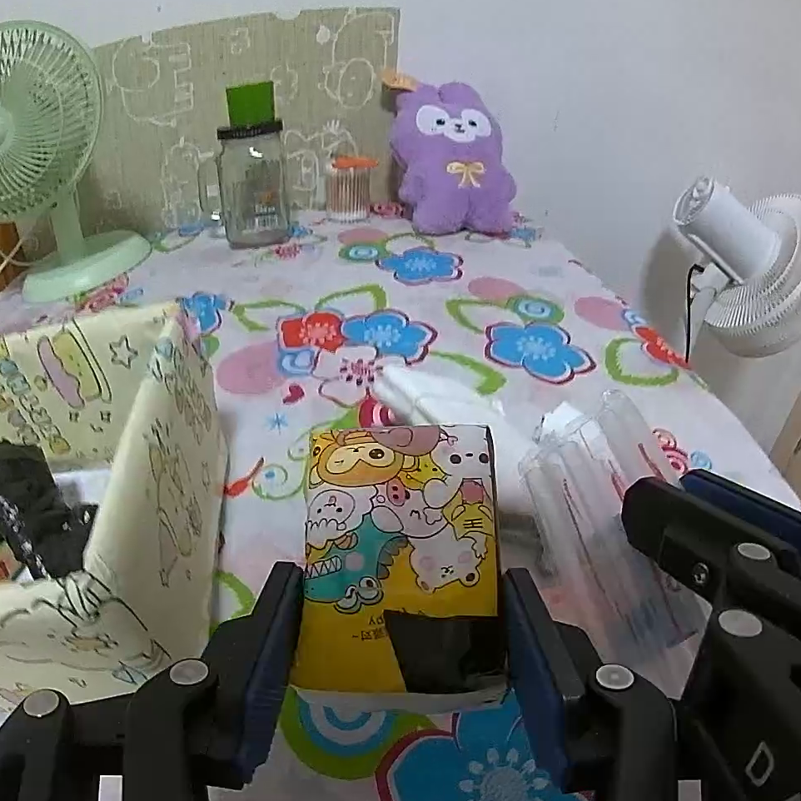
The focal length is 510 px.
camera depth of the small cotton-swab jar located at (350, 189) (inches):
22.0
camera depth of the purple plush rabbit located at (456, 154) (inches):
20.1
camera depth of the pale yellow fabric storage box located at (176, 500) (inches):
6.7
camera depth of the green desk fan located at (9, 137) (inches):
12.0
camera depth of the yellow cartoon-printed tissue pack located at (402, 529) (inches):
4.6
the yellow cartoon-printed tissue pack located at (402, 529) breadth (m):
0.044
